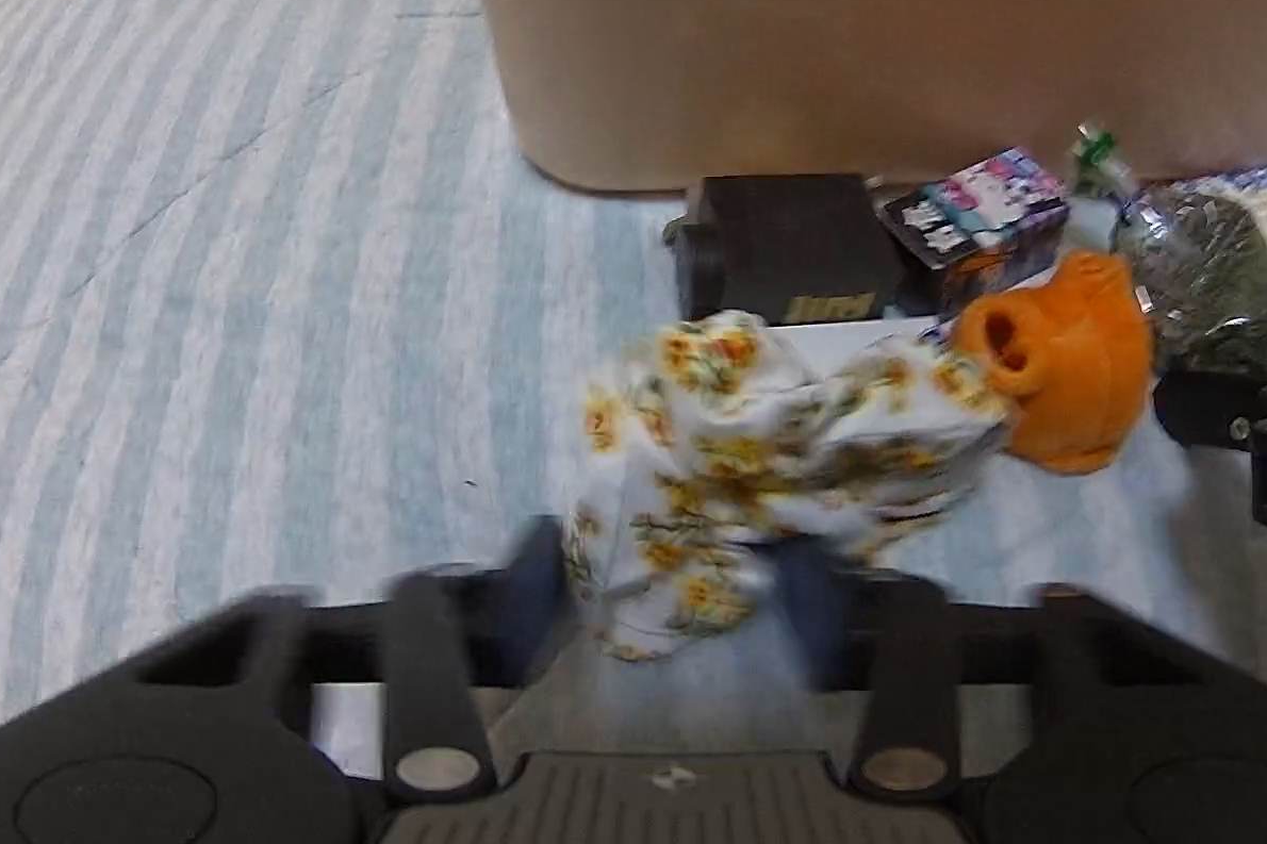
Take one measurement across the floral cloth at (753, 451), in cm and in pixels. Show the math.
Real size ≈ 7.6 cm
Opposite edges: (566, 541), (957, 354)
Apparent size = √((957 - 566)² + (541 - 354)²) = 433 px
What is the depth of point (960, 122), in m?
0.189
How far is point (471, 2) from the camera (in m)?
0.268
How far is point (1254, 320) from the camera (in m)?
0.163
